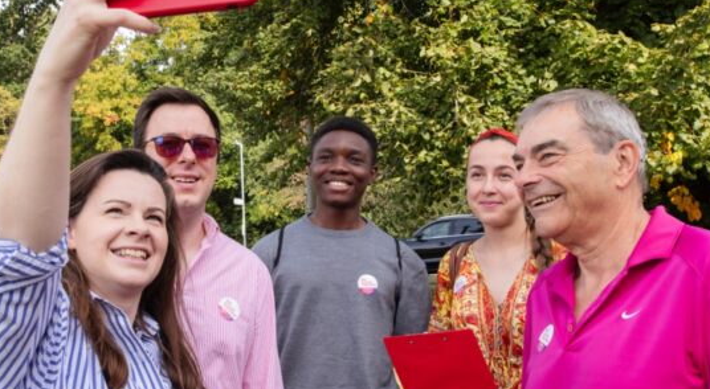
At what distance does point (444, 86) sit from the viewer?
321 inches

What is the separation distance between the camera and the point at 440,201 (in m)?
9.48

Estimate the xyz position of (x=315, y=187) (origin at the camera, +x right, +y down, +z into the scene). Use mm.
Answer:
(-195, -36, 3888)

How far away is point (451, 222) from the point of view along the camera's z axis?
18.7 metres

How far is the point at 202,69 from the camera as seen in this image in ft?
58.5

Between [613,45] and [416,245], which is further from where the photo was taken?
[416,245]

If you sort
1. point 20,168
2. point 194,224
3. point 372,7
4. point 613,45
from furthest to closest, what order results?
1. point 372,7
2. point 613,45
3. point 194,224
4. point 20,168

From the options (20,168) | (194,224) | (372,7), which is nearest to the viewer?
(20,168)

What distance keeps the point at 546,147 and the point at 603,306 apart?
1.58 ft

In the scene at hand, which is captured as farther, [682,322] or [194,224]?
[194,224]

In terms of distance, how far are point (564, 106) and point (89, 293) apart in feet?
4.57

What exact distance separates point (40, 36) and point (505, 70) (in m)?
31.9

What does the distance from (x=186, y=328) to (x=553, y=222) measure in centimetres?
120

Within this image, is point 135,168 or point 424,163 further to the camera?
point 424,163

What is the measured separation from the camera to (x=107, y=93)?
2979 cm

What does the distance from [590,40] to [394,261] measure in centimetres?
491

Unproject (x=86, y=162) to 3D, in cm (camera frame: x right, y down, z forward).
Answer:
(-70, -8, 204)

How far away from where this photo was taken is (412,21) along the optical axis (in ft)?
30.1

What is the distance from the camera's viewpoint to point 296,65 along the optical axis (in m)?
11.7

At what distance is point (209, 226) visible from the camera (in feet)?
9.52

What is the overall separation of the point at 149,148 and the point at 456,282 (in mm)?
1389

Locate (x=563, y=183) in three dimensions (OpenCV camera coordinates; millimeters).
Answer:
(592, -32, 2202)

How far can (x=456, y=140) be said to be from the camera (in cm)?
800
